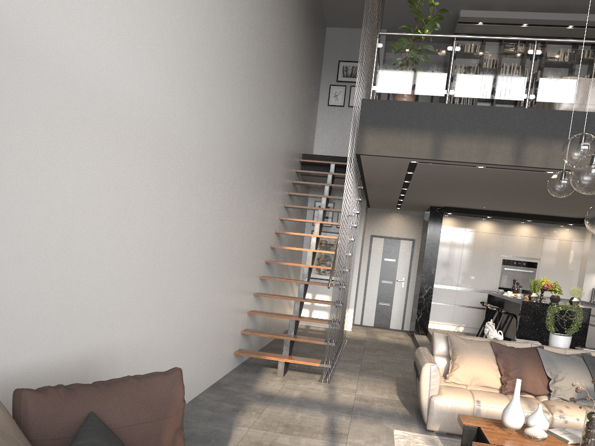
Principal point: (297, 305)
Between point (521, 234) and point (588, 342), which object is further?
point (521, 234)

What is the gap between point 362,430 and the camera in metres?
4.46

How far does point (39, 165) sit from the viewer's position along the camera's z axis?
234 centimetres

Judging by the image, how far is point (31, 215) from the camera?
2.33 m

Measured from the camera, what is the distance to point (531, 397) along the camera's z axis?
4768 millimetres

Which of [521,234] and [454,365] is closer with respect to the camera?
[454,365]

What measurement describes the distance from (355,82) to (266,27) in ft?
15.2

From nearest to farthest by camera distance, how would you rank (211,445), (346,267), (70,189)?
1. (70,189)
2. (211,445)
3. (346,267)

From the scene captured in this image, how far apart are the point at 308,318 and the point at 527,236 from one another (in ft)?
18.8

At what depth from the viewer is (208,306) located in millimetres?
4984

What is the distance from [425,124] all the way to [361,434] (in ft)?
11.2

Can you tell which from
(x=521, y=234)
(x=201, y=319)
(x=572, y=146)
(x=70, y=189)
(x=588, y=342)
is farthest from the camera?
(x=521, y=234)

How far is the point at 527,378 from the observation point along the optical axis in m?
4.78

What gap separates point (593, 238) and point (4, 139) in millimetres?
9966

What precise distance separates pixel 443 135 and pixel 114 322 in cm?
408

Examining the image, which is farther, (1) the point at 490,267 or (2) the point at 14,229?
(1) the point at 490,267

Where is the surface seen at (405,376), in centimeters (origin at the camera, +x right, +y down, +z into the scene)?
(144, 94, 681)

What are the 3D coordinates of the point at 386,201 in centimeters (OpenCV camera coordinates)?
(174, -203, 991)

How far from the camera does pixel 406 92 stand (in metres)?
5.62

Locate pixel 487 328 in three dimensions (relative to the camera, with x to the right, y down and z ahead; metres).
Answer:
(2.07, 0.25, 5.54)

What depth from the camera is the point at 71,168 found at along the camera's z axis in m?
2.58

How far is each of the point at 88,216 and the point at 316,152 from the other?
26.6ft

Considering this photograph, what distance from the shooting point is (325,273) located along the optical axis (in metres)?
10.5
